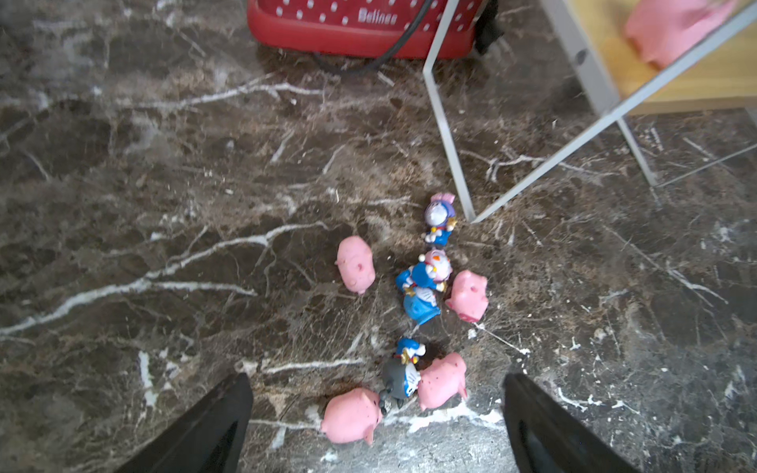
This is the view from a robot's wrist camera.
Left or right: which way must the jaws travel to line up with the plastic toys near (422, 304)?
right
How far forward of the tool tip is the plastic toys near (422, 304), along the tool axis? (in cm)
11.6
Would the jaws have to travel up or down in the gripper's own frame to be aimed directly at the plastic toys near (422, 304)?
down
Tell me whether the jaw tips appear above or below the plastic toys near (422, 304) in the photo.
below
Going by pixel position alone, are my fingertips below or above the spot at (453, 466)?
above
